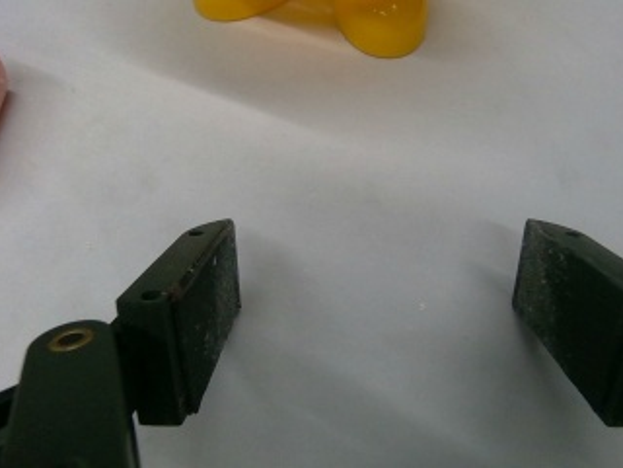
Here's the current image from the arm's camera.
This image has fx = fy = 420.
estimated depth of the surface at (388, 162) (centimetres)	12
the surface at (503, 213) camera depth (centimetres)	11
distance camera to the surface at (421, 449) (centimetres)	9
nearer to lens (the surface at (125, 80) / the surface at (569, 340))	surface at (569, 340)
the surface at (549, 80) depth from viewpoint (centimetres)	14
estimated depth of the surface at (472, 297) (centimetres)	10
